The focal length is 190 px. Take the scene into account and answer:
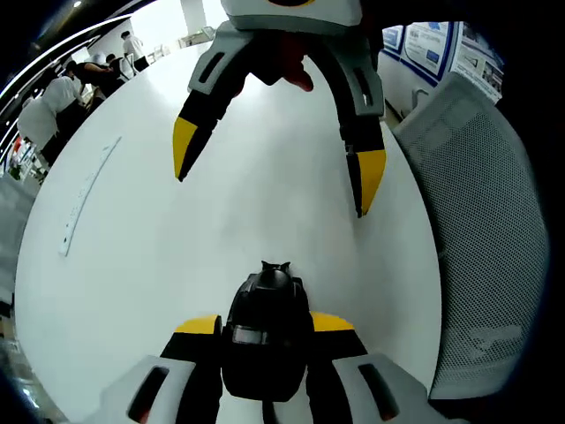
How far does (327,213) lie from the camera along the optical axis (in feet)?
0.630

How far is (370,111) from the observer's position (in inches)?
3.46

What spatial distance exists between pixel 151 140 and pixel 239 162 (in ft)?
0.758

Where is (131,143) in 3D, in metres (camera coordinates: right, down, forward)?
(-0.325, -0.183, 0.304)

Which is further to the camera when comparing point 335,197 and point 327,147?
point 327,147

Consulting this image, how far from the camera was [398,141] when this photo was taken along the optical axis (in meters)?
0.251

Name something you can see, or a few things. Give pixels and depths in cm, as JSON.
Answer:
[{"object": "black tape measure", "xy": [266, 336], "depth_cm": 7.1}]

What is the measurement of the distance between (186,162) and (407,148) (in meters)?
0.319

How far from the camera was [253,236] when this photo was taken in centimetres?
18.7

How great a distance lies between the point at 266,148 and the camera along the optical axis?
0.241 meters

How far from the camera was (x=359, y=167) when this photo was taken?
4.29 inches

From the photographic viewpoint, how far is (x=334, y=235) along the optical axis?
0.181 meters

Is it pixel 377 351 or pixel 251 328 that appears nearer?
pixel 251 328

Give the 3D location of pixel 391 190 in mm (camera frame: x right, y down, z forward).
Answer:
(149, -43, 200)

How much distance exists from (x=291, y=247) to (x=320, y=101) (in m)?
0.295

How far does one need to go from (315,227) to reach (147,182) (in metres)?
0.252

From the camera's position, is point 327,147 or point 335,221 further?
point 327,147

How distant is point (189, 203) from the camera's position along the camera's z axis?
0.211 metres
